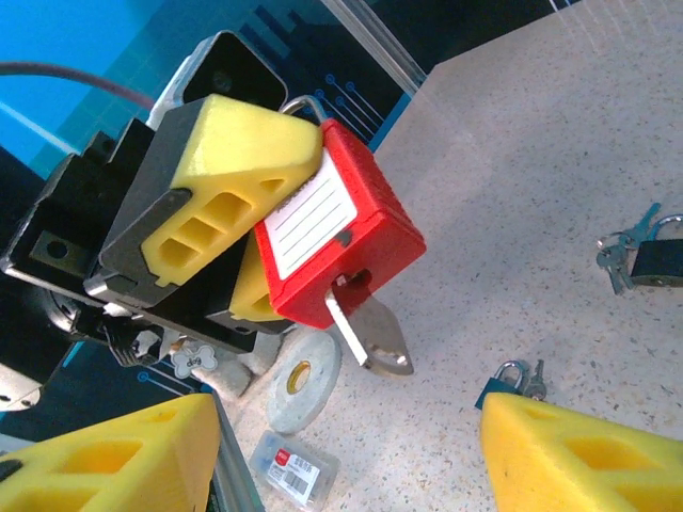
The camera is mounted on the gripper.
(1) If the screen darkens row by row starting at the top, which of the padlock near x=342, y=229 or the tape roll near x=299, y=379 goes dark first?
Solution: the padlock
(2) Suppose a depth sensor read the padlock near x=342, y=229 as exactly as far away as the tape roll near x=299, y=379, and the reading for the tape roll near x=299, y=379 was accurate. Was the reading for the padlock near x=342, y=229 too high or too low?
Solution: too high
